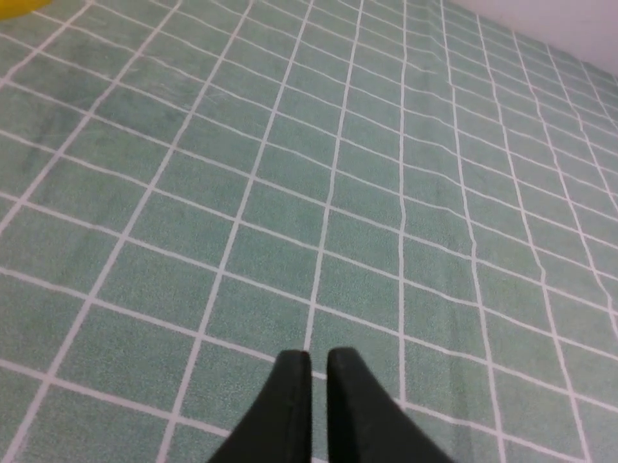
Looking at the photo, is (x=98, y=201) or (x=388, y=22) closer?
(x=98, y=201)

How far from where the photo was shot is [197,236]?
269 millimetres

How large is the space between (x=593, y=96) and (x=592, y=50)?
0.483 ft

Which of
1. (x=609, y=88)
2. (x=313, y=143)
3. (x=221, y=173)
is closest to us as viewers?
(x=221, y=173)

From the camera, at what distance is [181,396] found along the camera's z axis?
0.209 meters

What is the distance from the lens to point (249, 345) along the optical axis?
23.6cm

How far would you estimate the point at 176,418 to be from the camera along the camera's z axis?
203 millimetres

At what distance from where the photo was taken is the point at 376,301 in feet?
0.916

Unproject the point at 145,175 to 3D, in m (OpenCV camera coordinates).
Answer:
(-0.081, -0.028, 0.286)

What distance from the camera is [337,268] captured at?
287mm

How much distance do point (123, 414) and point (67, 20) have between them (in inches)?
10.55

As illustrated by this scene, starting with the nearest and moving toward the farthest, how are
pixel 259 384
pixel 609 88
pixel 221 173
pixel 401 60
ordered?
1. pixel 259 384
2. pixel 221 173
3. pixel 401 60
4. pixel 609 88

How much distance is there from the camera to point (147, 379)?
0.687ft

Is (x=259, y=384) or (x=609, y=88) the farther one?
(x=609, y=88)

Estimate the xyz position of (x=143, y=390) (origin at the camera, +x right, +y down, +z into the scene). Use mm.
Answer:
(-59, 57, 206)

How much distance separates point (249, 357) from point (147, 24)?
0.263 meters

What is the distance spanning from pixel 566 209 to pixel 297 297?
23.6cm

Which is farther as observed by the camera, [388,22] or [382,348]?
[388,22]

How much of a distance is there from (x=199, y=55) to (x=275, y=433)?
0.347 m

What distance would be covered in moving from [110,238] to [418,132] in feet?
0.806

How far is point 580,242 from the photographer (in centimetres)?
38.4

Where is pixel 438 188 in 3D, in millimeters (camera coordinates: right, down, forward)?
(81, -27, 373)

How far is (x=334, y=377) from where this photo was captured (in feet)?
0.327
